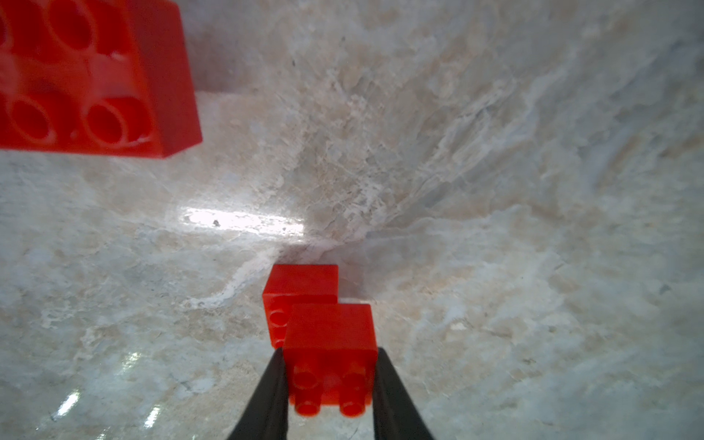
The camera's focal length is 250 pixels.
Give an estimate of the distance between the small red lego brick at pixel (329, 335) and the spot at pixel (454, 234).
6.7 cm
the small red lego brick at pixel (329, 335) further than 5 cm from cam
(yes/no)
Yes
Which is the far one, the spot at pixel (374, 218) or the spot at pixel (425, 101)?
The spot at pixel (374, 218)
what is distance of the spot at pixel (255, 227) to the camera
11.1 cm
Tell me how far it is between the spot at pixel (255, 227) and the spot at pixel (133, 190).
5.2 cm
Is the spot at pixel (443, 233) less than 23 cm out from the lens? (yes/no)
Yes
how far away is the spot at pixel (454, 234) from the camera in this shot
10.9 cm
I'd like to know the distance between the spot at pixel (443, 233) and the spot at pixel (425, 101).
5.2 cm
